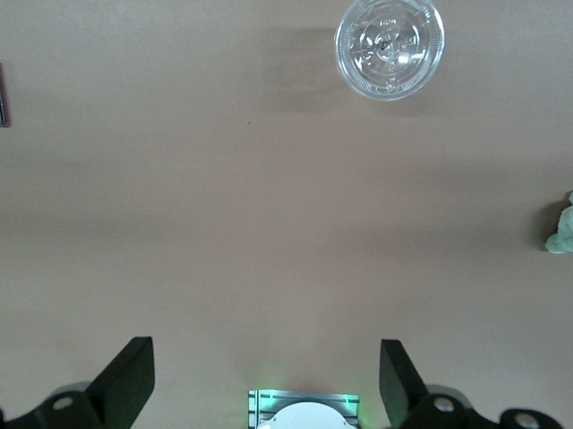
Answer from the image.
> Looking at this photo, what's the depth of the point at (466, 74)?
~47.8 centimeters.
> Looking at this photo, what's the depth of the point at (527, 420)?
~9.4 centimeters.
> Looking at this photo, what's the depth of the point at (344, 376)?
~66.5 centimeters.
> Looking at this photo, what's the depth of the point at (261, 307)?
~62.2 centimeters.
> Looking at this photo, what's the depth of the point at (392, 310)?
~61.1 centimeters.
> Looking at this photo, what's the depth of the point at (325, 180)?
~54.0 centimeters.
